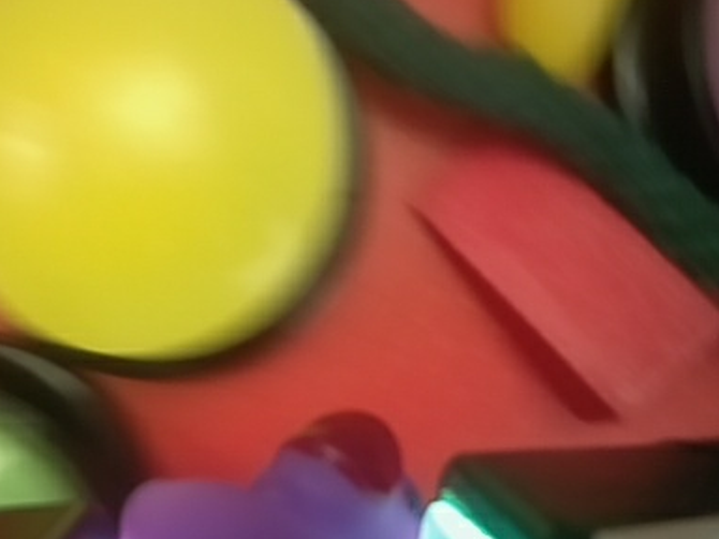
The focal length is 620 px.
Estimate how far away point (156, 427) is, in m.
0.139
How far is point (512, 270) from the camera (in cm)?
12.4
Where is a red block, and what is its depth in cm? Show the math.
Pixel: (611, 319)
Opposite edges: (452, 165), (668, 380)
Size in pixels = √((668 - 452)² + (380 - 165)²) = 305 px
Actual size ≈ 6.0 cm
Depth = focal length × actual size / size in pixels = 620 × 6.0 / 305 = 12.2 cm
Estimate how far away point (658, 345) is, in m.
0.116
